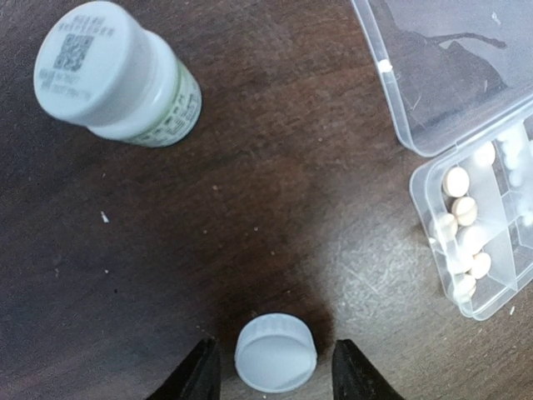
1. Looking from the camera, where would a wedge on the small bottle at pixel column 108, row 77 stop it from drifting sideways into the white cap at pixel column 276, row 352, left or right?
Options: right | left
right
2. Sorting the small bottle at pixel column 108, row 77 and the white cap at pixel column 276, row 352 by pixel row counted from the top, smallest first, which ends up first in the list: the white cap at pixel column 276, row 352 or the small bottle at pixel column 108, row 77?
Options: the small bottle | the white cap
the small bottle
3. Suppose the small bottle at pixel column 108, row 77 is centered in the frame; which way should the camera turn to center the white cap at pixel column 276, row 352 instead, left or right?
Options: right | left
right
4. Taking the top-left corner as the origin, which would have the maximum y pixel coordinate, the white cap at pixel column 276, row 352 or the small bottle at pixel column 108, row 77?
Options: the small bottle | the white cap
the white cap
